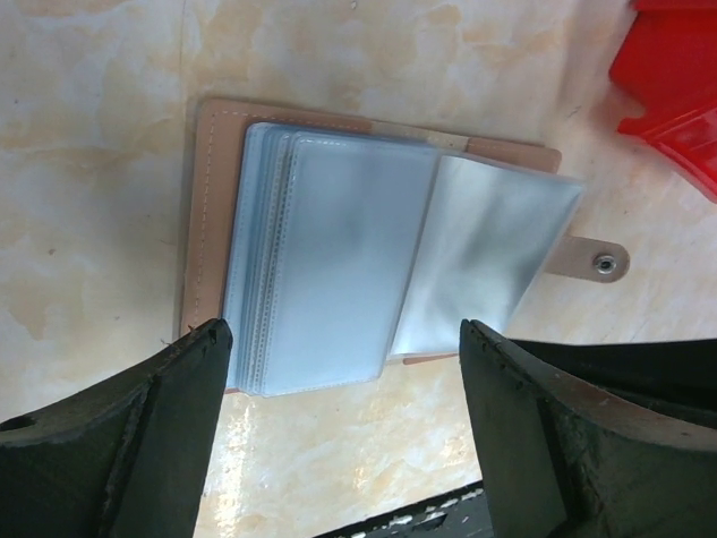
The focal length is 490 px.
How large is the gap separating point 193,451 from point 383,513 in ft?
0.654

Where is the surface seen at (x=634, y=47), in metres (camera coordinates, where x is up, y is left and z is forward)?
(0.096, -0.119, 0.214)

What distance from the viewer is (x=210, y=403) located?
0.127 metres

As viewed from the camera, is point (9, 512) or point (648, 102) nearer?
point (9, 512)

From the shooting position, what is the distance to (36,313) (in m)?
0.138

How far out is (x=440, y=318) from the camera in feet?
0.701

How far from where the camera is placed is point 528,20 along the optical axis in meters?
0.187

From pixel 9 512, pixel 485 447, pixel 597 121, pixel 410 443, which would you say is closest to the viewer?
pixel 9 512

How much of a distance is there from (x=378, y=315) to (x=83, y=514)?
0.441 ft

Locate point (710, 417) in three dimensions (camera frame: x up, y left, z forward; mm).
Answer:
(-41, -98, 138)

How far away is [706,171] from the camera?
235mm

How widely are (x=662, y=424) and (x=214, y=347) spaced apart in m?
0.101

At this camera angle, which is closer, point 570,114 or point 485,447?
point 485,447

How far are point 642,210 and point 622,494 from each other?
264 millimetres

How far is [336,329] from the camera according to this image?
0.183 meters

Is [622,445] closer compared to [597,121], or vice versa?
[622,445]

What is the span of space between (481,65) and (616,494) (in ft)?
0.525

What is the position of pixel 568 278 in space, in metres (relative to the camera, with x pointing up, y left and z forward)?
(-0.005, -0.116, 0.274)

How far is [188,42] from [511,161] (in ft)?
0.457

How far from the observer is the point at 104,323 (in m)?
0.150

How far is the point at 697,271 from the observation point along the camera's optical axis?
359 mm

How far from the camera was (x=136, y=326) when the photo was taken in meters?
0.156

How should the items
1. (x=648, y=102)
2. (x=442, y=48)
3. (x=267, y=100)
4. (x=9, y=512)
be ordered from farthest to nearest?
(x=648, y=102) → (x=442, y=48) → (x=267, y=100) → (x=9, y=512)
